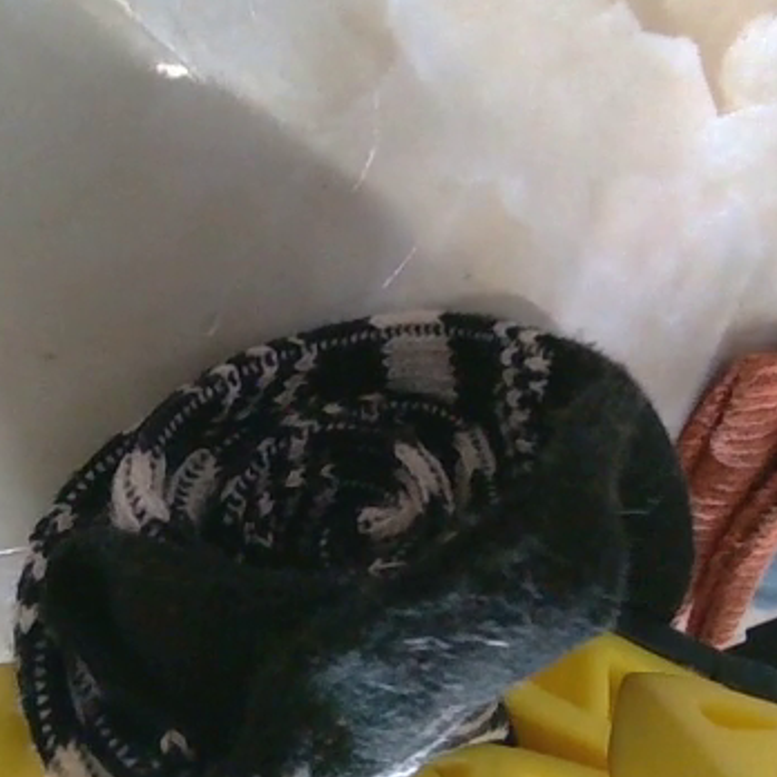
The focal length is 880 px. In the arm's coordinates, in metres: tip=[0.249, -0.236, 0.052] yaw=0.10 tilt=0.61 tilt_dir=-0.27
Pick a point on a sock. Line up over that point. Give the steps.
Sock: at (311, 532)
Spot straight below the gripper: (181, 498)
Offset right in the image ≈ 0.008 m
Offset up in the image ≈ 0.006 m, after correcting for the viewing angle (in raw pixels, the point is below the landing spot)
Image right, in the arm's axes = (cos(yaw), sin(yaw)) = (cos(0.10), sin(0.10)) = (0.995, 0.100)
Image up, in the arm's axes = (-sin(yaw), cos(yaw)) = (-0.100, 0.995)
Move = offset right × image right + offset up × image up = 0.008 × (0.995, 0.100) + 0.006 × (-0.100, 0.995) = (0.007, 0.007) m
Target = tip + move = (0.249, -0.236) + (0.007, 0.007) = (0.256, -0.229) m
Distance to move = √(0.007² + 0.007²) = 0.010 m
Already lined up (within 0.02 m)? 0.010 < 0.02, so yes
